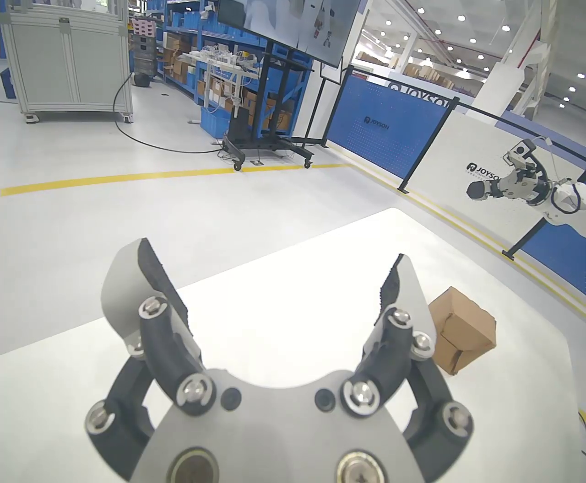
Q1. Given the surface at x=322, y=287 and the surface at x=272, y=117, return the one closer to the camera.
A1. The surface at x=322, y=287

Q2. Estimate the camera's range to the surface at x=154, y=224.
A2. 4 feet

Q3. What's the depth of the surface at x=422, y=70 in this frame?
A3. 12 feet

Q4. So how far away from us is the surface at x=450, y=185 in this picture?
A4. 8 feet

Q5. Report the depth difference of the surface at x=89, y=121 with respect to the surface at x=249, y=425.
A5. 7 feet

Q6. Judging from the image, how far is the surface at x=89, y=121 from the surface at x=450, y=185?
A6. 14 feet

Q7. Estimate, in the real 3D scene, the distance from the surface at x=249, y=425 to the surface at x=422, y=70.
A7. 18 feet

